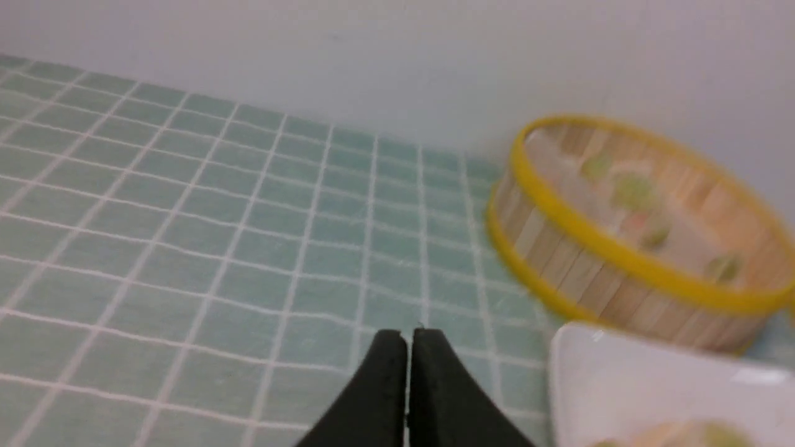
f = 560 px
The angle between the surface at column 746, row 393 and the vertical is 55 deg.
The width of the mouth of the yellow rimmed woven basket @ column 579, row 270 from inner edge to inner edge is 25 centimeters.
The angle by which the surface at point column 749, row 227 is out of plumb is 4 deg.
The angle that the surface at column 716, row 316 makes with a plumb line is 2 deg.
